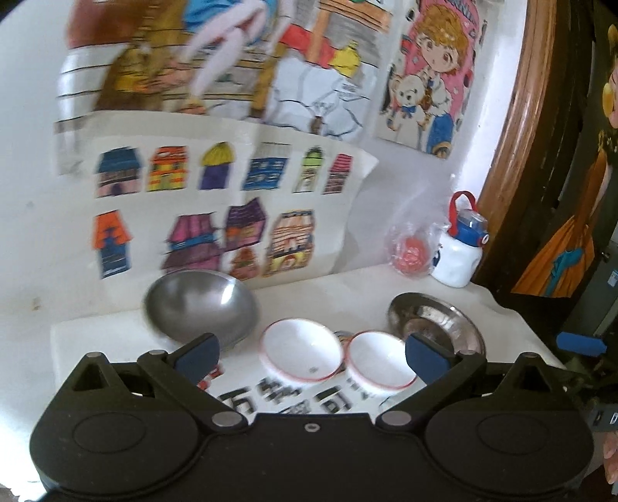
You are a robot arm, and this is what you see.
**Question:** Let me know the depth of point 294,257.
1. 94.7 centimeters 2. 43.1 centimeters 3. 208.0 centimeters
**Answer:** 2

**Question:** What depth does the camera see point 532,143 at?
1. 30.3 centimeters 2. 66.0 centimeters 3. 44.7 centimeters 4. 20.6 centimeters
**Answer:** 3

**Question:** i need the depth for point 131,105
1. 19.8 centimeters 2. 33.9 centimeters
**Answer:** 1

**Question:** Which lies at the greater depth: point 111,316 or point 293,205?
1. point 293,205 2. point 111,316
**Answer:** 1

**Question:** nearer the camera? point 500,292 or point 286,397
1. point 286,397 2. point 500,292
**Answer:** 1

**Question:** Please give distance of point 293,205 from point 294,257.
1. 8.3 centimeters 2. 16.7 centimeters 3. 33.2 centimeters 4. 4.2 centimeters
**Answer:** 1

